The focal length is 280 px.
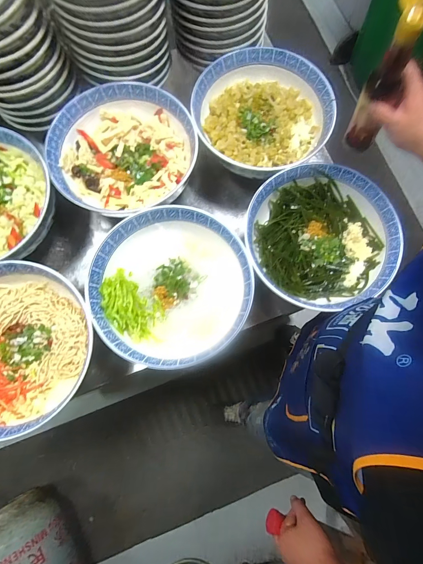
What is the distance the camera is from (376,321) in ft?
0.902

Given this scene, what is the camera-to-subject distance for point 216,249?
0.613 meters

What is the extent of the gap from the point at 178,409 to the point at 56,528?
0.594 meters

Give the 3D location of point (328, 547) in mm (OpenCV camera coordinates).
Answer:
(182, 413, 408)

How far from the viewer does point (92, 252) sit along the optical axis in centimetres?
69.0

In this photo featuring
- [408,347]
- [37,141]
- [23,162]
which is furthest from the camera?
[37,141]

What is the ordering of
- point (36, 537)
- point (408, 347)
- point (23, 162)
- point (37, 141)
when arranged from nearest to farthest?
point (408, 347) → point (23, 162) → point (37, 141) → point (36, 537)

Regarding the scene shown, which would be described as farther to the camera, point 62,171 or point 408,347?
point 62,171

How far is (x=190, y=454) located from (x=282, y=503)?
1.478ft

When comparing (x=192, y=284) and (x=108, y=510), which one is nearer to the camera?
(x=192, y=284)

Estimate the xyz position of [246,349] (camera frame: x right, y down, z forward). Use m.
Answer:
(0.173, 0.331, 1.342)

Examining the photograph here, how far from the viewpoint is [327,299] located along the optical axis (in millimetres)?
571

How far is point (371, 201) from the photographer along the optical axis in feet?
1.869

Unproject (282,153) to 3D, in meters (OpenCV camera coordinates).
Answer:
(0.164, -0.290, 0.644)

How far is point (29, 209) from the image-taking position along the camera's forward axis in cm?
62.5

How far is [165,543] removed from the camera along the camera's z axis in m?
1.176

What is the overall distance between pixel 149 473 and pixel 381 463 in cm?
137.7

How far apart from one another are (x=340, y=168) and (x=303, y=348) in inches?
14.63

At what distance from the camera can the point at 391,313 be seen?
0.268 meters

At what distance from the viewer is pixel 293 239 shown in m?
0.603

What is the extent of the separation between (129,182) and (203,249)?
0.224 m

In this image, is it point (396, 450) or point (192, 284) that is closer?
point (396, 450)

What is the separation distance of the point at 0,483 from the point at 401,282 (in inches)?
64.16
